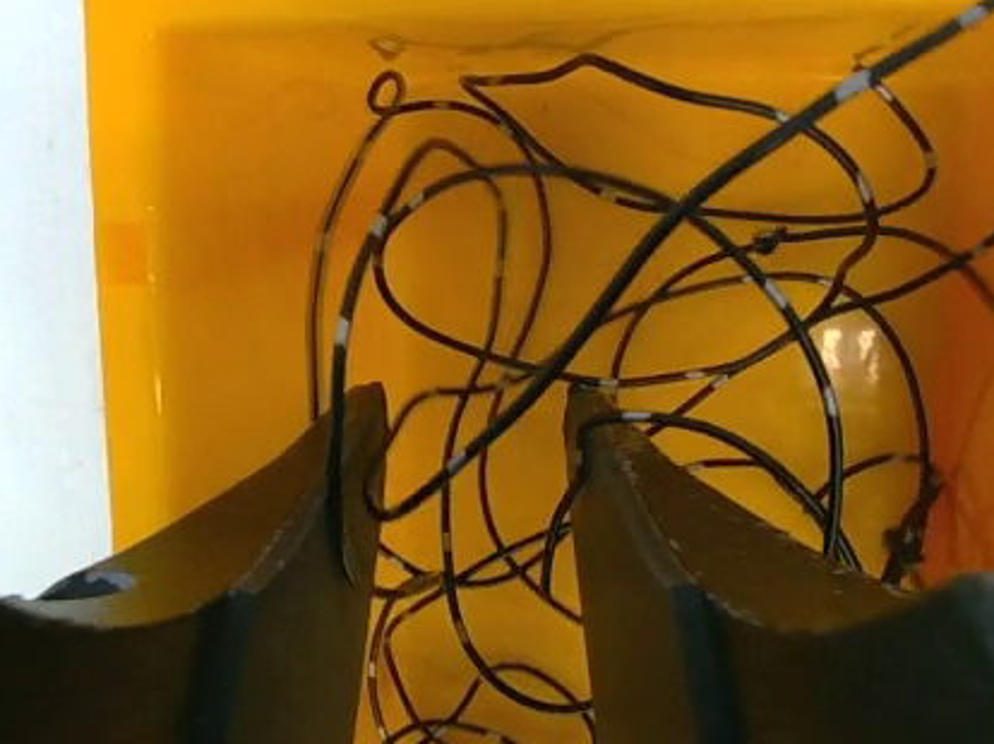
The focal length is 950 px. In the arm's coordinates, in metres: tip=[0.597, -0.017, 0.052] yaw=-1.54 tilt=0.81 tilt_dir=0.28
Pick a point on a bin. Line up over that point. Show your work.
Bin: at (123, 212)
Going straight down, the gripper lands at: (513, 375)
Error right in the image ≈ -0.030 m
Error up in the image ≈ 0.031 m
Image right, in the arm's axes = (cos(yaw), sin(yaw)) = (cos(-1.54), sin(-1.54)) = (0.031, -1.000)
Image up, in the arm's axes = (-sin(yaw), cos(yaw)) = (1.000, 0.031)
Move = error right × image right + error up × image up = -0.030 × (0.031, -1.000) + 0.031 × (1.000, 0.031) = (0.030, 0.031) m
New position = tip + move = (0.597, -0.017) + (0.030, 0.031) = (0.627, 0.014) m
Length of the move = √(0.030² + 0.031²) = 0.043 m
Lined up already (within 0.02 m)? 0.043 ≥ 0.02, so no
